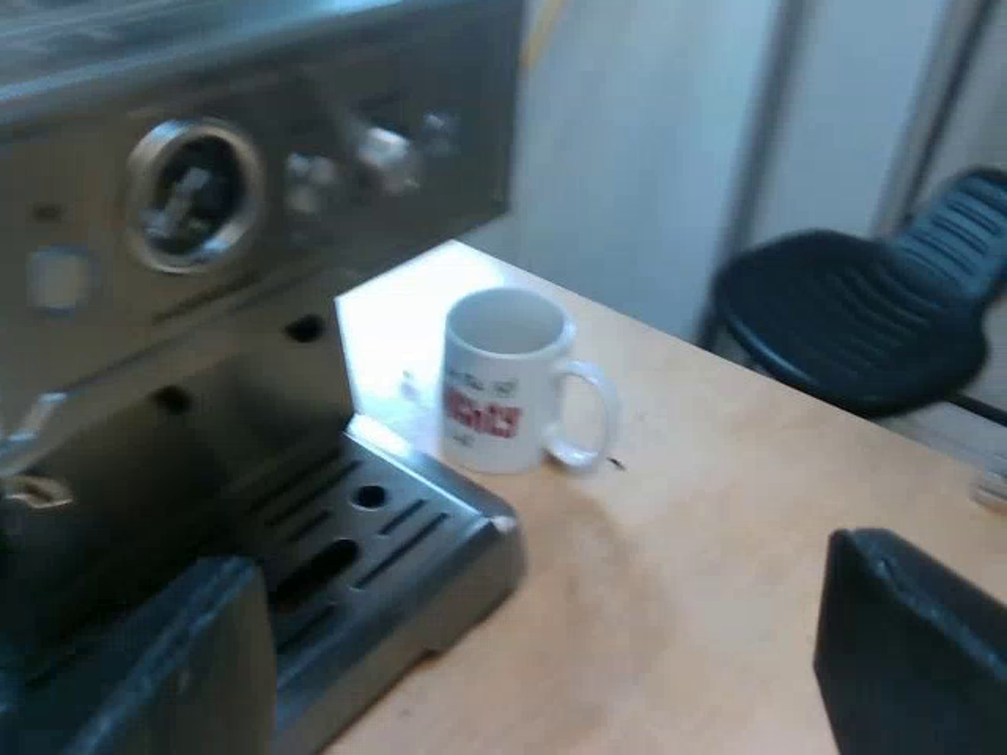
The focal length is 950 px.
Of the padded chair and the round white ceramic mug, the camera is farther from the padded chair.
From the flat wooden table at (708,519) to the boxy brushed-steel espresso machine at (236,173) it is 39.3 cm.
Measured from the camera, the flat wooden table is 58.8 cm away.
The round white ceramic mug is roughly 10.0 cm across.
